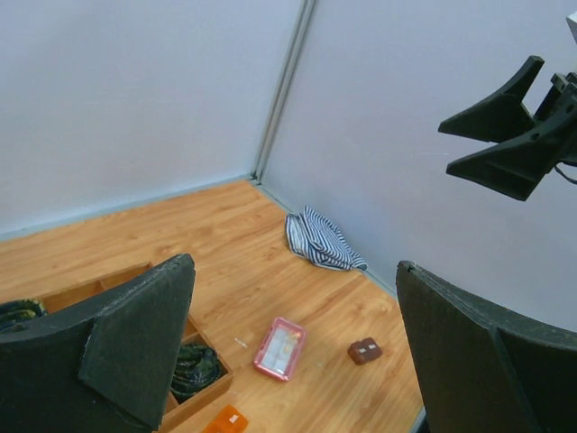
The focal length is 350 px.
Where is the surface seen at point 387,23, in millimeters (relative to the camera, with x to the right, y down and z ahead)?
(205, -430, 767)

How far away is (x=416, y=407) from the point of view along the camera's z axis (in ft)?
2.03

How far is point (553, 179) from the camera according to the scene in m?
0.66

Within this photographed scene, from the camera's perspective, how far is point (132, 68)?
2.128 feet

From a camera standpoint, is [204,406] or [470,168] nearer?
[470,168]

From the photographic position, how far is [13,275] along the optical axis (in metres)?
0.57

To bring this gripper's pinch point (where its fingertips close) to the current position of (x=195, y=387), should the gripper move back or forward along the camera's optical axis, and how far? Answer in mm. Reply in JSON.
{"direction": "forward", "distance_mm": 328}

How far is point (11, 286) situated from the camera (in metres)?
0.56

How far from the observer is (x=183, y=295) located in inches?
5.31

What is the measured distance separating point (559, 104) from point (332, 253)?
559 mm

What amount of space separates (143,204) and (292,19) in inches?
22.89

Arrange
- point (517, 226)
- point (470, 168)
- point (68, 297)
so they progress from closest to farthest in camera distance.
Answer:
point (470, 168) < point (68, 297) < point (517, 226)

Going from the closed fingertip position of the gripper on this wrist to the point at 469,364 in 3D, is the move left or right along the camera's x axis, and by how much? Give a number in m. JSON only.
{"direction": "right", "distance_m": 0.043}

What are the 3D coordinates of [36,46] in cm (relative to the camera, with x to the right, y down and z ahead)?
(-38.8, -26.1, 52.4)

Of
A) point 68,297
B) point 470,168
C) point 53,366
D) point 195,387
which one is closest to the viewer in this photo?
point 53,366

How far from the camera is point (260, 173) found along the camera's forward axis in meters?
1.12

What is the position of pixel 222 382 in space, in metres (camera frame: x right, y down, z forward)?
(-0.102, 0.232, 0.498)

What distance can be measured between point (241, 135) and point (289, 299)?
49.6cm

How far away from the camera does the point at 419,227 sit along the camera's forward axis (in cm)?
84.9

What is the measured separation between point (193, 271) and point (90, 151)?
2.147 ft

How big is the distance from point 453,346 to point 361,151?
835mm

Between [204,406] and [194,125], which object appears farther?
[194,125]

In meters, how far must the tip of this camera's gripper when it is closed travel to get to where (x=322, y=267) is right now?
0.70

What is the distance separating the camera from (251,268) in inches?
30.14

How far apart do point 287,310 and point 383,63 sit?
58.6cm

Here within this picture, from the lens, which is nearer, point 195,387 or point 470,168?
point 470,168

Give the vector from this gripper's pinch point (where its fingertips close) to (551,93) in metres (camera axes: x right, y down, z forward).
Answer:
(0.273, -0.152, 0.218)
